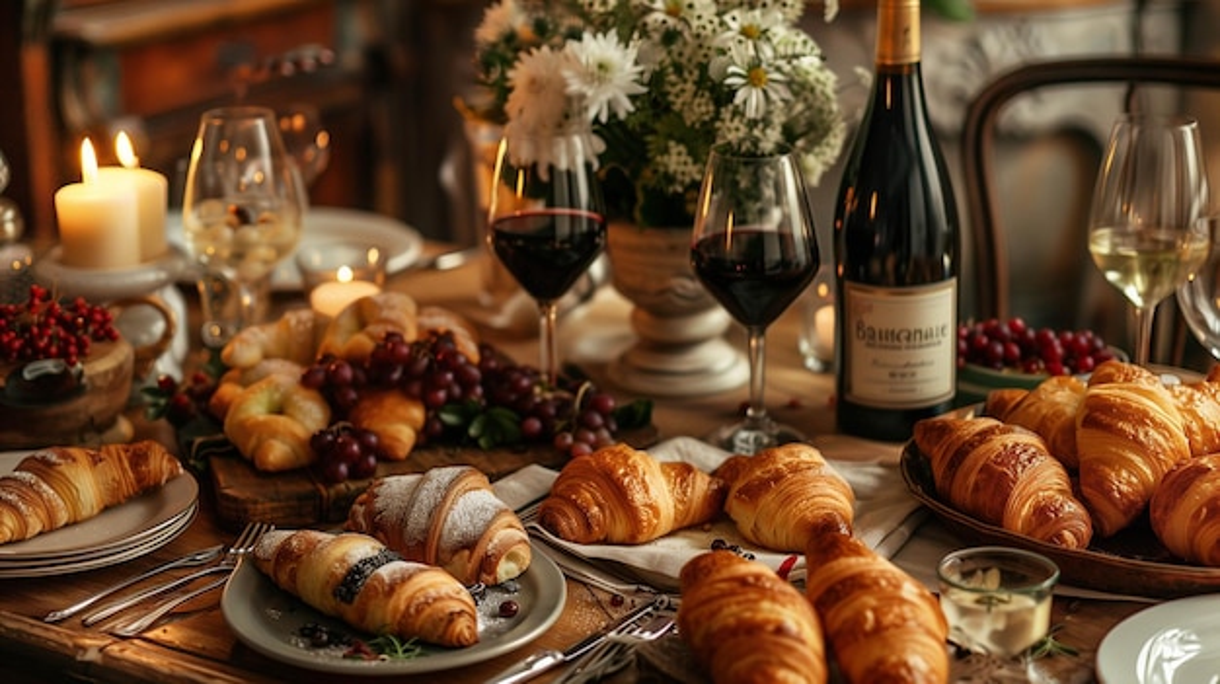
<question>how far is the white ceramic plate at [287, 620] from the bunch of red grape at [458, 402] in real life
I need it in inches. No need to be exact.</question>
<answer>14 inches.</answer>
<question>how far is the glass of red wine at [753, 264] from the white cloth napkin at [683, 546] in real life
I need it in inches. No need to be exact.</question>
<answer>9 inches.</answer>
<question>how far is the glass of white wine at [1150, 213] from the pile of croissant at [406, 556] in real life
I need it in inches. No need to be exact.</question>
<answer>25 inches.</answer>
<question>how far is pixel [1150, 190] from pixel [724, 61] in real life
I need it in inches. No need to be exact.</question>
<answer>13 inches.</answer>
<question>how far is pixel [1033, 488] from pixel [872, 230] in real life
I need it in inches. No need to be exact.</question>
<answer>13 inches.</answer>
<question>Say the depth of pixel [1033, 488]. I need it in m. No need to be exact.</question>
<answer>1.61 metres.</answer>
